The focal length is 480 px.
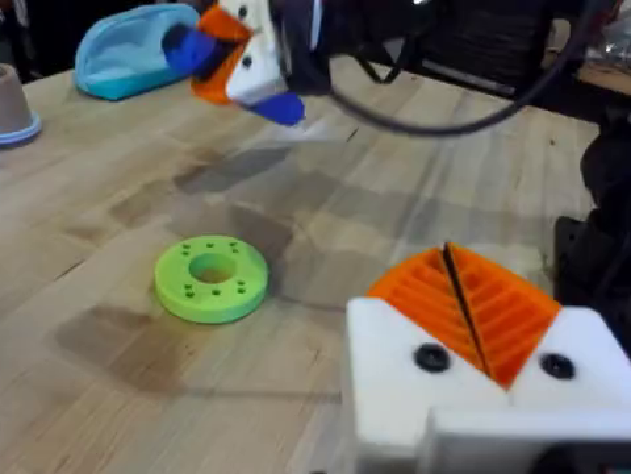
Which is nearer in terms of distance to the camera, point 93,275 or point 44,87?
point 93,275

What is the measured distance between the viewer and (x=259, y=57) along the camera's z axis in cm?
38.4

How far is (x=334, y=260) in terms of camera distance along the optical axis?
444mm

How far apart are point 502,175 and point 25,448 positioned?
0.58 metres

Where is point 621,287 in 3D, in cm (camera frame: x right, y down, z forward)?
(26.9, 4.4, 41.6)

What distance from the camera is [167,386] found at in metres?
0.32

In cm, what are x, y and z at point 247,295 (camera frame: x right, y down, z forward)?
(-5.2, 4.5, 36.8)

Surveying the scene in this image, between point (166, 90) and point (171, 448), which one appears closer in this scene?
point (171, 448)

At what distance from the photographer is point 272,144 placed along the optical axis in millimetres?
612

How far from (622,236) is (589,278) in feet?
0.16

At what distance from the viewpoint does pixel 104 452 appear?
0.28 meters

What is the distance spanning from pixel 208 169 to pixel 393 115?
33.6 centimetres

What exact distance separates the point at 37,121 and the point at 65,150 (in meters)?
0.05

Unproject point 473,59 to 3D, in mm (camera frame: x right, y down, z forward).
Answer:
(537, -599, 1619)

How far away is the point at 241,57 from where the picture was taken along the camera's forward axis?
39.9cm

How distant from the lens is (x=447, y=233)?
0.51m

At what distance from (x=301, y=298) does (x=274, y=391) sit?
9.3cm

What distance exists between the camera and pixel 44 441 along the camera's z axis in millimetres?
278

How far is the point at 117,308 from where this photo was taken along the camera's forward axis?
0.36 metres

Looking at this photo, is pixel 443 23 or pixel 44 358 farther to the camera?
pixel 443 23

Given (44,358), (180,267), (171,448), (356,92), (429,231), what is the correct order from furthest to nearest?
(356,92)
(429,231)
(180,267)
(44,358)
(171,448)

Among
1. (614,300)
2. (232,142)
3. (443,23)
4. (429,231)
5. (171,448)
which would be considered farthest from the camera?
(232,142)

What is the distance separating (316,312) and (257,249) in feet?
0.30
